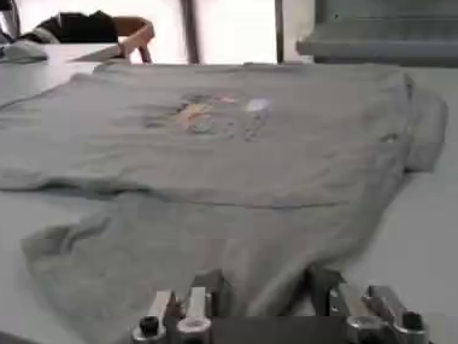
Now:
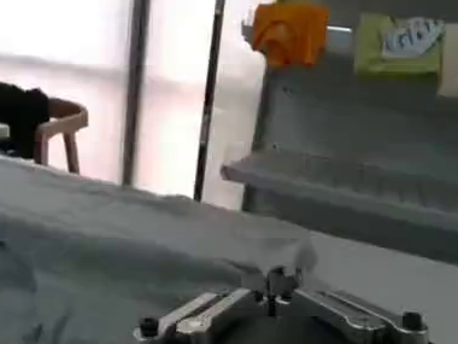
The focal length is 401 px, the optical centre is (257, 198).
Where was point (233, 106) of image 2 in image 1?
out of view
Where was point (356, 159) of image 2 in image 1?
[420, 11]
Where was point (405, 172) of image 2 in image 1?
out of view
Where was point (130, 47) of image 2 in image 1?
out of view
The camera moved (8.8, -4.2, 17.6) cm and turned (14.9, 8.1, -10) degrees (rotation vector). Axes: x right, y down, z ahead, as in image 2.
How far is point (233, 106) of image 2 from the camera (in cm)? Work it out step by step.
Same point in image 1: out of view, so can't triangulate
Depth ≈ 152.3 cm
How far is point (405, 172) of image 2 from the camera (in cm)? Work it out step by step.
Same point in image 1: out of view, so can't triangulate
Depth ≈ 130.2 cm
